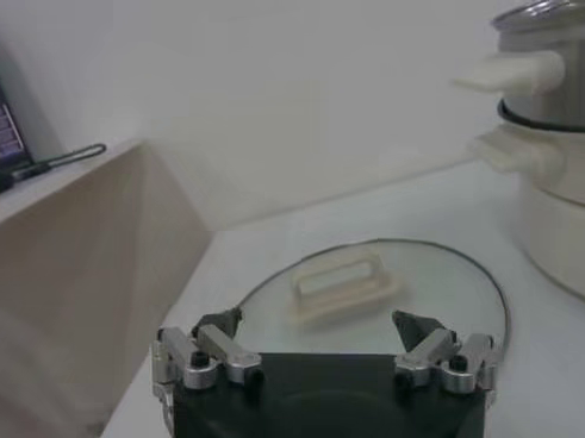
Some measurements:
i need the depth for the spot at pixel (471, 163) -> around 0.613 m
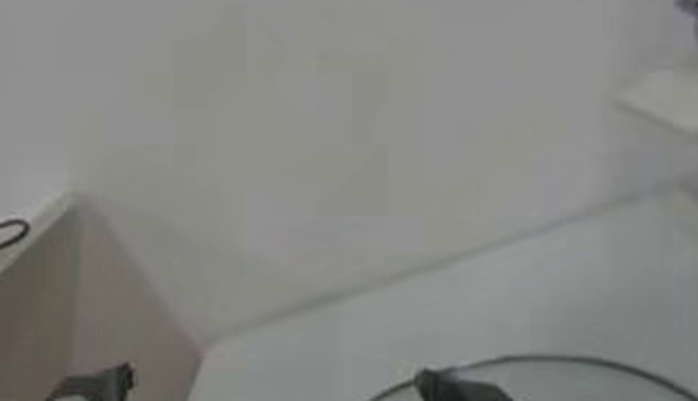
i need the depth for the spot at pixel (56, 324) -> around 0.743 m
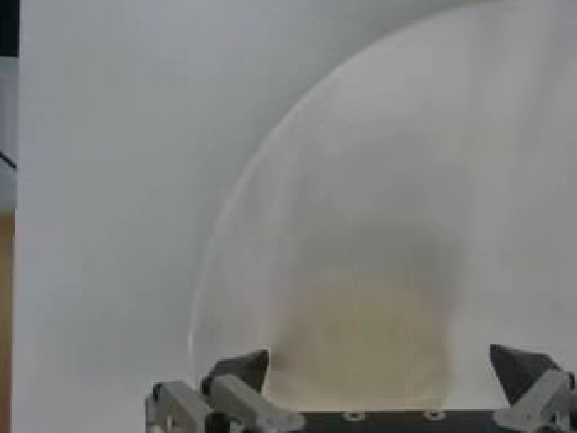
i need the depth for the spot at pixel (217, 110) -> around 0.261 m
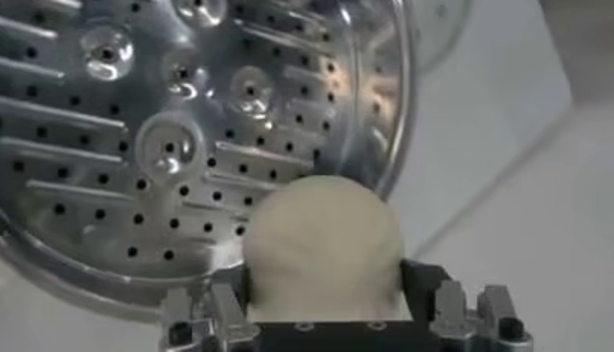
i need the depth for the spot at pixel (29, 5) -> around 0.296 m
